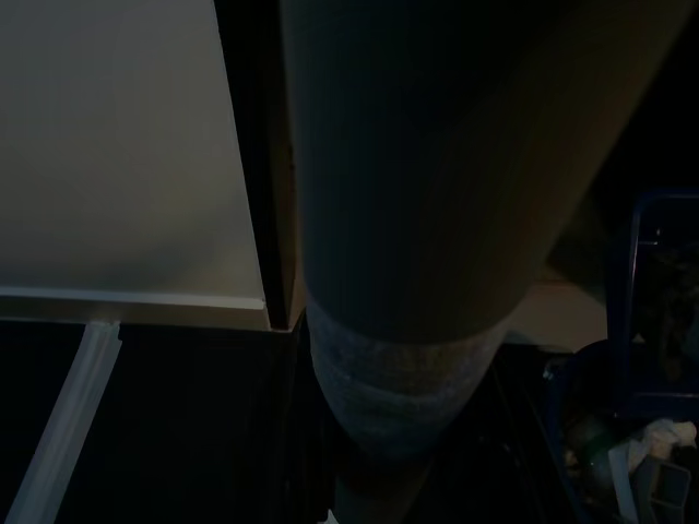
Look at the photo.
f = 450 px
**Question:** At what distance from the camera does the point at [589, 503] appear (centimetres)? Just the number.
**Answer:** 55.6

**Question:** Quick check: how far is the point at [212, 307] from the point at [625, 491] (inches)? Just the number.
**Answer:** 26.4

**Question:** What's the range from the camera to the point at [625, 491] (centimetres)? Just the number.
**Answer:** 52.2

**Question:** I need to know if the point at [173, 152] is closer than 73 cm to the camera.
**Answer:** yes

